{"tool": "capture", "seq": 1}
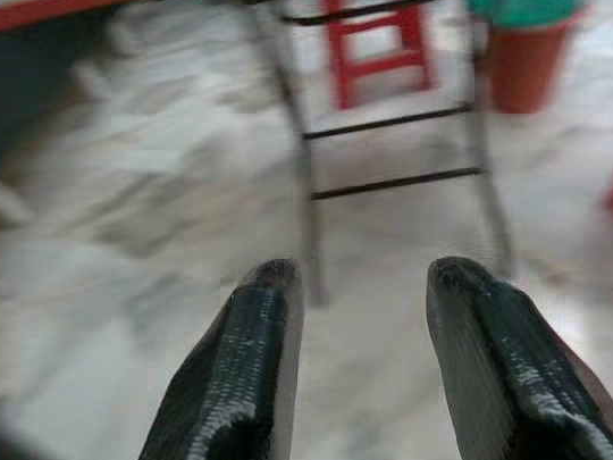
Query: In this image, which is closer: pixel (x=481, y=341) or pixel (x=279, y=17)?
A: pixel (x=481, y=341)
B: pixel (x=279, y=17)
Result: A
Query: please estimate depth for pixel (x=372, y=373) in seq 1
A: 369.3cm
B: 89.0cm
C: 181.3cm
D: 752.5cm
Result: B
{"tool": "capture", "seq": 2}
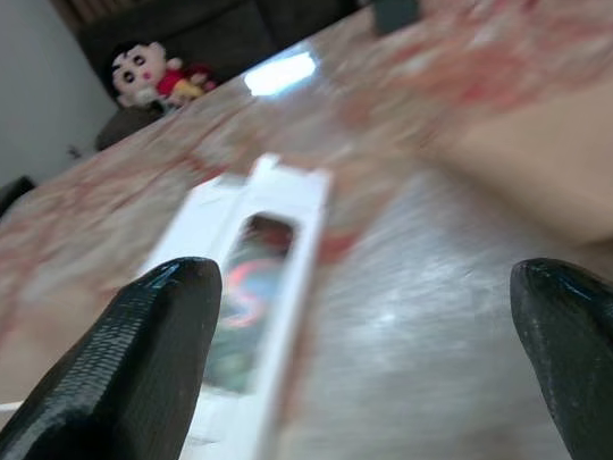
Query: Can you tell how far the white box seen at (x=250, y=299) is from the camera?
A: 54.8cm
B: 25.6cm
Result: B
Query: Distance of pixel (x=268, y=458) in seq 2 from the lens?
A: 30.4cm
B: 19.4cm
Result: B
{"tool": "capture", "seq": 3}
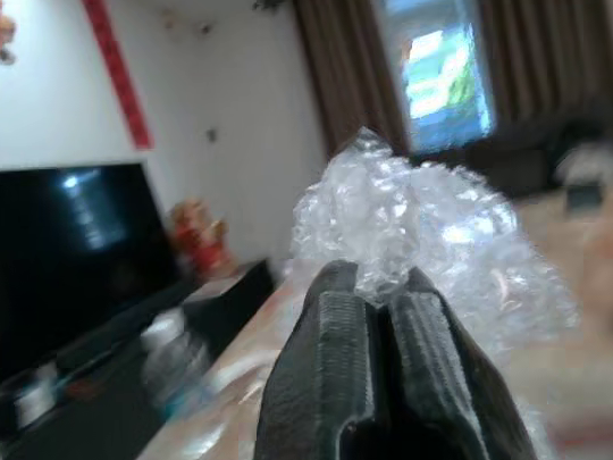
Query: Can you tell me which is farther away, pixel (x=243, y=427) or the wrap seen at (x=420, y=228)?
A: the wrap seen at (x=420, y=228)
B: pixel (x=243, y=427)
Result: B
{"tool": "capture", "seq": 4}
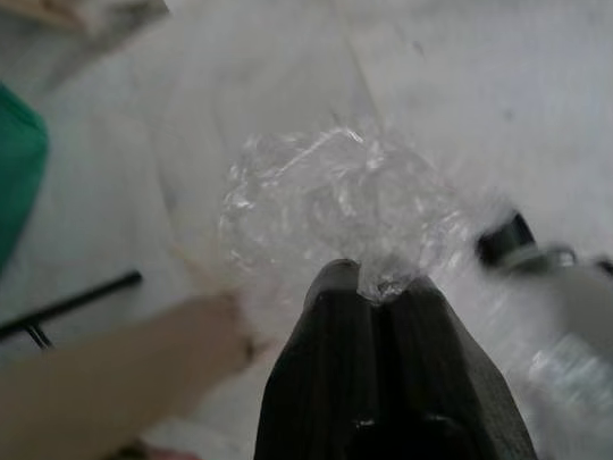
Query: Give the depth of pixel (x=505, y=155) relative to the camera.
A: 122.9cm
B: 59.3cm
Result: B
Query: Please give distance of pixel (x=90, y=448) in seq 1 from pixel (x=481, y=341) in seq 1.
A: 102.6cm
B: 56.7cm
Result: A
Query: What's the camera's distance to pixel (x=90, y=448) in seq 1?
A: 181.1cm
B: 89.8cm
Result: B
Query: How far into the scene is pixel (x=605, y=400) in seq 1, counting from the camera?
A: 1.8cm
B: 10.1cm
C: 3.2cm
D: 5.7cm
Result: D
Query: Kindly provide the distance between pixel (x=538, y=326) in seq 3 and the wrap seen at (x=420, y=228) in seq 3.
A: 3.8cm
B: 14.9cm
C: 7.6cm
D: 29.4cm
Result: A
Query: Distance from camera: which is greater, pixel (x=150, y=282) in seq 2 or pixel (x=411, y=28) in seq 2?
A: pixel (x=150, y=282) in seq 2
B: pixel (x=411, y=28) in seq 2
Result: B
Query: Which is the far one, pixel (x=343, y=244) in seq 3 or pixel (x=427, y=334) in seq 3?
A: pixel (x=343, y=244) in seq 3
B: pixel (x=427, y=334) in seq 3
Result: A
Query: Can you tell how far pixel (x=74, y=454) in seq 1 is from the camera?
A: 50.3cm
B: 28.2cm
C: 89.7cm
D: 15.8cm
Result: C
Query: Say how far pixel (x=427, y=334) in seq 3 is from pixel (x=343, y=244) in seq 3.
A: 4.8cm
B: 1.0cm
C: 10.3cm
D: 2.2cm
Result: A
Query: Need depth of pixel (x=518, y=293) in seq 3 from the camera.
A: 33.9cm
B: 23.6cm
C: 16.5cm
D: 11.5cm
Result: D
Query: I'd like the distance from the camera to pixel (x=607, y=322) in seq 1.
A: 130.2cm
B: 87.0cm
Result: B
